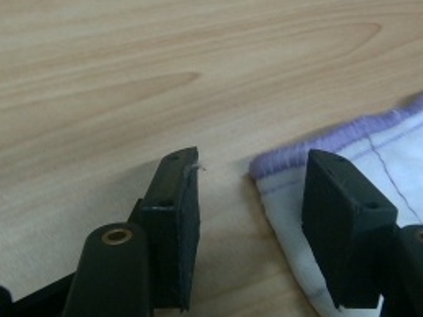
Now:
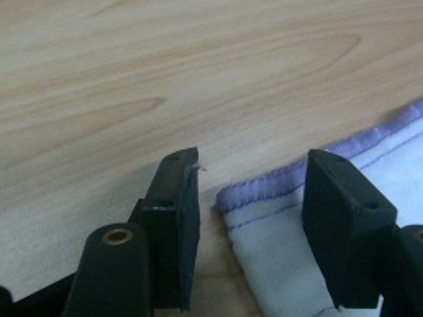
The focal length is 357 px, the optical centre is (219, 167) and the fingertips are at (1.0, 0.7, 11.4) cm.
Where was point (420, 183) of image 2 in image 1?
out of view
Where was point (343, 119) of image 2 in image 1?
[365, 100]
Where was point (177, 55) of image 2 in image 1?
[210, 33]
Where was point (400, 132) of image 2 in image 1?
[418, 114]
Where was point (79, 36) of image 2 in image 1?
[118, 12]
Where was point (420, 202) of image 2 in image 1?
out of view
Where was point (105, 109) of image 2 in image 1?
[144, 80]
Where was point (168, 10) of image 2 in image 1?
out of view
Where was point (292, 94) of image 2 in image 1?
[317, 75]
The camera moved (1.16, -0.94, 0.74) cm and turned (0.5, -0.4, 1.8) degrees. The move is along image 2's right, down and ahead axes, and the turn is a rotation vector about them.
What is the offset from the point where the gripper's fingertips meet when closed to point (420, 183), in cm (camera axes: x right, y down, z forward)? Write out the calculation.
Match in image 1: out of view, so can't triangulate
Estimated depth ≈ 12.6 cm
Right of the camera = (x − centre x) × depth ÷ focal length = (420 − 219) × 12.6 ÷ 357 = 7.1 cm
Down from the camera = (y − centre y) × depth ÷ focal length = (183 − 167) × 12.6 ÷ 357 = 0.6 cm
Offset = (right, down, depth) − fingertips = (7.1, 0.6, 12.6) − (1.0, 0.7, 11.4) = (6.1, -0.1, 1.2) cm
Would closing now pinch that exact spot? no
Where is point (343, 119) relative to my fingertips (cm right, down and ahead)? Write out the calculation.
Match in image 1: (365, 100)
Lens distortion: small
Corrected for the turn = (365, 100) rotated by (-0.5, 0.4, -1.8) degrees = (366, 98)
Parallax in x = 366 − 343 = 23 px
Pixels from centre = 366 − 219 = 147 px
Depth = (focal length × move right − pixels from centre × move ahead) ÷ parallax = (357 × 1.16 − 147 × 0.74) ÷ 23 = (414.12 − 108.78) ÷ 23 = 305.34 ÷ 23 = 13.3 cm
Right of the camera = (x − centre x) × depth ÷ focal length = (343 − 219) × 13.3 ÷ 357 = 4.6 cm
Down from the camera = (y − centre y) × depth ÷ focal length = (119 − 167) × 13.3 ÷ 357 = -1.8 cm
Offset = (right, down, depth) − fingertips = (4.6, -1.8, 13.3) − (1.0, 0.7, 11.4) = (3.6, -2.5, 1.9) cm
Would closing now pinch that exact spot? no
